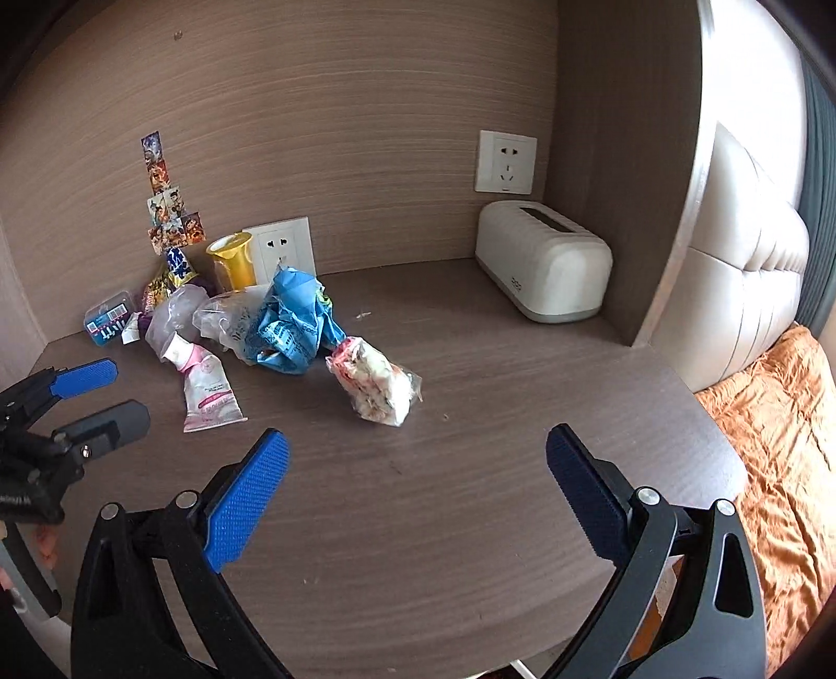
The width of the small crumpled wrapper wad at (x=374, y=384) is 4 cm.
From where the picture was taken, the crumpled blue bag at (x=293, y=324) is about 23 cm away.
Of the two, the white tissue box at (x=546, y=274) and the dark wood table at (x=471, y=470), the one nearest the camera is the dark wood table.
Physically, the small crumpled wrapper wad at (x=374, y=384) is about 7 cm in length.
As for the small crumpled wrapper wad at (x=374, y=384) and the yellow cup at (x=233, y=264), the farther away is the yellow cup.
